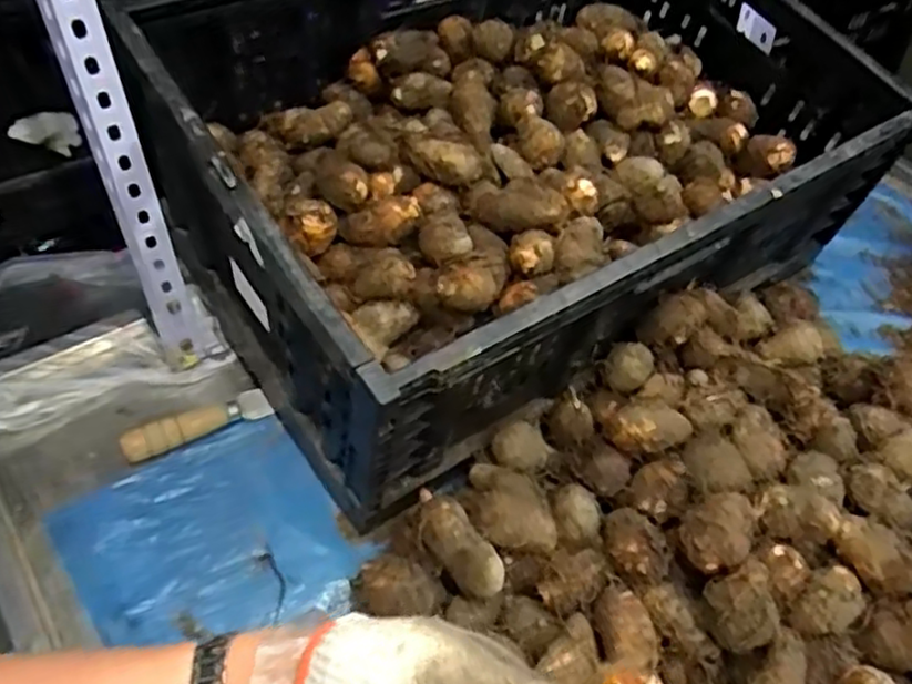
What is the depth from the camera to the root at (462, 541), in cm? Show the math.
Edges: (423, 500), (496, 594)
Real size across the view ≈ 8.8 cm
Size in the image = √((496 - 423)² + (594 - 500)²) = 119 px
Focal length ≈ 770 px
Depth = focal length · real size / size in the image = 770 · 8.8 / 119 = 56.9 cm
